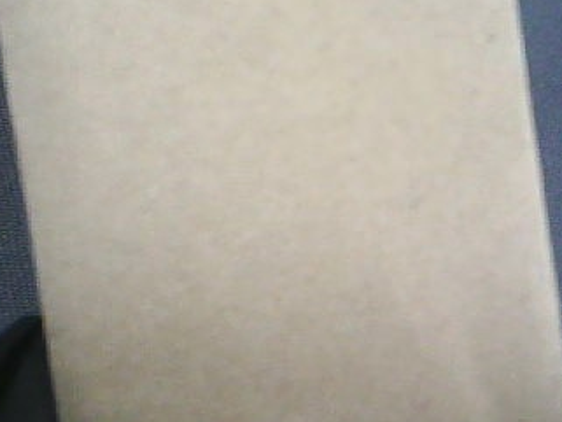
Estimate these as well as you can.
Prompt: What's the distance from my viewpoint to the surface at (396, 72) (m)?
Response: Approximately 0.077 metres.

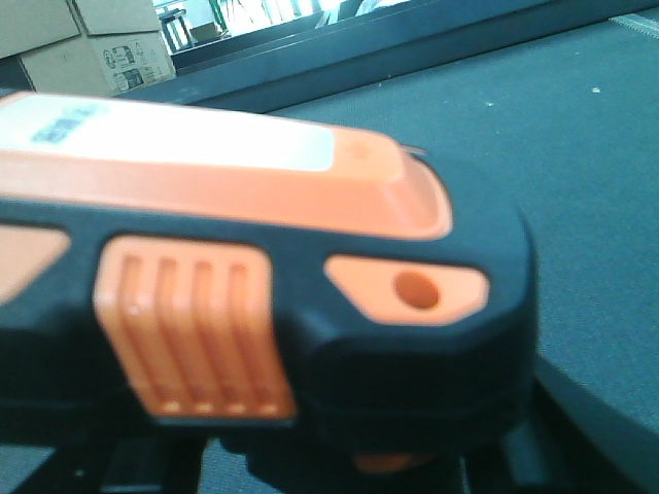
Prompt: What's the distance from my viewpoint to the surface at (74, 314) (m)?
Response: Approximately 0.059 metres.

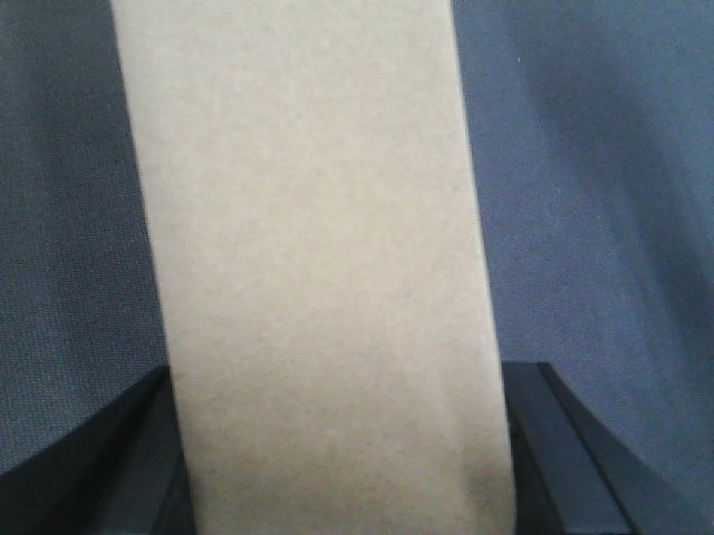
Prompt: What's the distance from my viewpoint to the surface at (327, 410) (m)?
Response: Approximately 0.077 metres.

